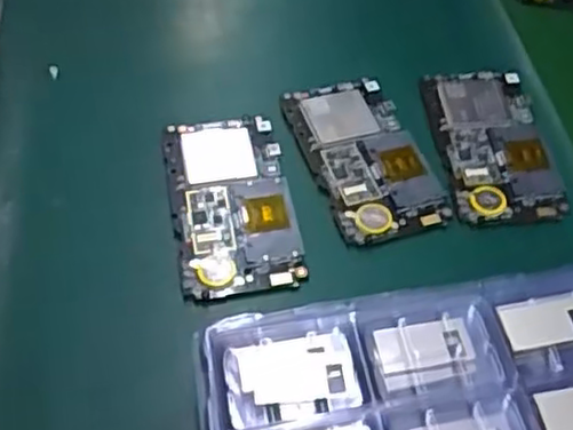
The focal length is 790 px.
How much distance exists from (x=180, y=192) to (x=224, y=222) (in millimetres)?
33

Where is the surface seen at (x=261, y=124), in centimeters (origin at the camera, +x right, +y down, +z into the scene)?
(-1.6, -5.6, 48.9)

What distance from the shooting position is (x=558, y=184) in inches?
18.06

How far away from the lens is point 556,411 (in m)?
0.332

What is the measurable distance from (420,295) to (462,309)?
2.1 cm

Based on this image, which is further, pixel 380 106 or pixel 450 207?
pixel 380 106

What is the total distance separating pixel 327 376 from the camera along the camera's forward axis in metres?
0.346

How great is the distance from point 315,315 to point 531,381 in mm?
99

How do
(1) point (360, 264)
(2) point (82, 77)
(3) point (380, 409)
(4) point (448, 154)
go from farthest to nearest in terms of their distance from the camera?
(2) point (82, 77), (4) point (448, 154), (1) point (360, 264), (3) point (380, 409)

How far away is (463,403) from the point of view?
1.111 feet

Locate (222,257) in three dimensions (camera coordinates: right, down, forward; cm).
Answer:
(-3.4, 2.3, 42.3)

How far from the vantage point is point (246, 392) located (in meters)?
0.343

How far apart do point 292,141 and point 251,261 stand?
9.5 cm

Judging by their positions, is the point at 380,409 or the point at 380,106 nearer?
the point at 380,409

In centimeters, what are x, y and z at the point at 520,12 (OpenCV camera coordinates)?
(18.2, -15.8, 60.4)

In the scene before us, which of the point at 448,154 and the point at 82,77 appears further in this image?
the point at 82,77

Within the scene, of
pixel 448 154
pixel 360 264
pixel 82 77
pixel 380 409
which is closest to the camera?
pixel 380 409

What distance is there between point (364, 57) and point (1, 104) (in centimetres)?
24.0

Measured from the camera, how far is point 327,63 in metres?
0.545

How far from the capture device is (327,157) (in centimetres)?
47.3

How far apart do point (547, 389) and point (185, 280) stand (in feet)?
0.616

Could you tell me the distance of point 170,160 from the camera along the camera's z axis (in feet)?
1.535

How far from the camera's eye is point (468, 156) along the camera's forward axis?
0.476 m
